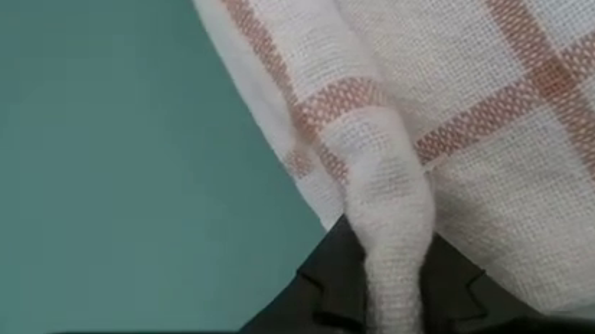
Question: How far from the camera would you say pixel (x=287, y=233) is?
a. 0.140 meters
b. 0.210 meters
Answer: a.

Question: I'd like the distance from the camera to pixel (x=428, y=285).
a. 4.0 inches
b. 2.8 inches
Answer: b.

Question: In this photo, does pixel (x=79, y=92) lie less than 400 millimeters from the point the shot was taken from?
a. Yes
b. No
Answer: a.

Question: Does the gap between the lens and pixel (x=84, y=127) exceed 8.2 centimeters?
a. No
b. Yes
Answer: b.

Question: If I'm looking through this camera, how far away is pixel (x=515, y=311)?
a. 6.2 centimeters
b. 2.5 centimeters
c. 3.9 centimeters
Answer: a.

